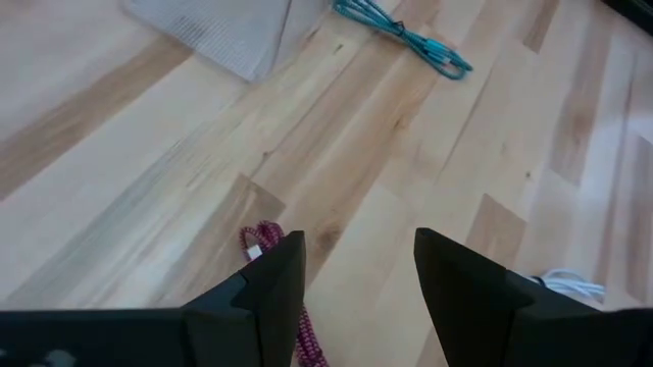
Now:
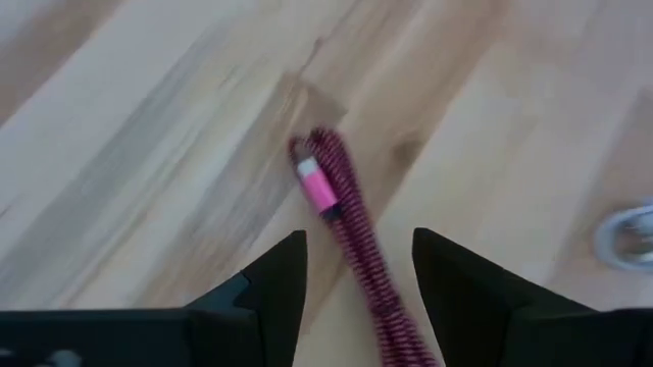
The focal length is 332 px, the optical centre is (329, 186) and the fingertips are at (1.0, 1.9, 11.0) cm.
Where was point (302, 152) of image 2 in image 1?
[251, 238]
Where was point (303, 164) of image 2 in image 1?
[251, 249]
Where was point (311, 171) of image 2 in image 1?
[257, 255]
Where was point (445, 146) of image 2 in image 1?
[356, 235]
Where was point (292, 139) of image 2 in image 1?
[242, 228]
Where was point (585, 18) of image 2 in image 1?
[449, 146]
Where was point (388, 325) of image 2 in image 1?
out of view
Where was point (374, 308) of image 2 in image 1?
[302, 361]
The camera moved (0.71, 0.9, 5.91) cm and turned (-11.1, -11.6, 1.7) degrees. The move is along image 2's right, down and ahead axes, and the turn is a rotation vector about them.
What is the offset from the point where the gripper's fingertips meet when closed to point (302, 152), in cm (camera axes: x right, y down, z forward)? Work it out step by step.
Match in image 1: (251, 238)
Lens distortion: small
Corrected for the turn = (251, 238) rotated by (11.1, 11.6, -1.7) degrees = (321, 174)
Parallax in y = 174 - 152 = 22 px
Pixels from centre = 174 - 186 = -12 px
Depth = (focal length · move down - pixels from centre · move ahead) / parallax = (332 · 0.9 - (-12) · 5.91) / 22 = (298.8 - (-70.92)) / 22 = 369.72 / 22 = 16.8 cm
Right of the camera = (x - centre x) · depth / focal length = (302 - 329) · 16.8 / 332 = -1.4 cm
Down from the camera = (y - centre y) · depth / focal length = (152 - 186) · 16.8 / 332 = -1.7 cm
From the fingertips = (right, down, depth) - fingertips = (-1.4, -1.7, 16.8) - (1.0, 1.9, 11.0) = (-2.4, -3.6, 5.8) cm
Between the fingers? no
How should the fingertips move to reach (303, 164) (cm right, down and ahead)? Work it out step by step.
Match in image 1: (251, 249)
Lens distortion: small
Corrected for the turn = (251, 249) rotated by (11.1, 11.6, -1.7) degrees = (321, 184)
Parallax in y = 184 - 164 = 20 px
Pixels from centre = 184 - 186 = -2 px
Depth = (focal length · move down - pixels from centre · move ahead) / parallax = (332 · 0.9 - (-2) · 5.91) / 20 = (298.8 - (-11.82)) / 20 = 310.62 / 20 = 15.5 cm
Right of the camera = (x - centre x) · depth / focal length = (303 - 329) · 15.5 / 332 = -1.2 cm
Down from the camera = (y - centre y) · depth / focal length = (164 - 186) · 15.5 / 332 = -1.0 cm
From the fingertips = (right, down, depth) - fingertips = (-1.2, -1.0, 15.5) - (1.0, 1.9, 11.0) = (-2.2, -2.9, 4.5) cm
Between the fingers? no
